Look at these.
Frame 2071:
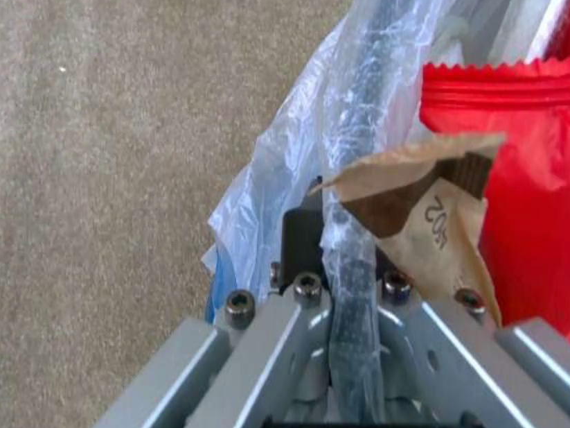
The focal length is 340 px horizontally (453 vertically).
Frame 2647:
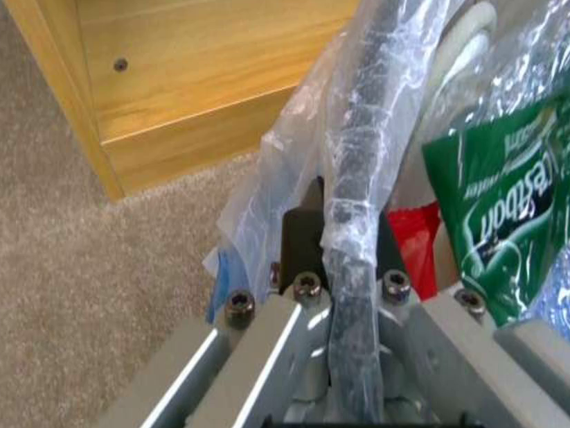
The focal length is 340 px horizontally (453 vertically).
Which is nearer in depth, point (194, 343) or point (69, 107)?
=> point (194, 343)
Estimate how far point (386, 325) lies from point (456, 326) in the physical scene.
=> ~2.2 cm
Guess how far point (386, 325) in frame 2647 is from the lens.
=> ~9.5 cm
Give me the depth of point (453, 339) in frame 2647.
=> ~7.4 cm
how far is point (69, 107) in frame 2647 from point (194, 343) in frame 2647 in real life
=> ~28.0 cm
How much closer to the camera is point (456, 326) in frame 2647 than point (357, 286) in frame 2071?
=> 2.3 cm
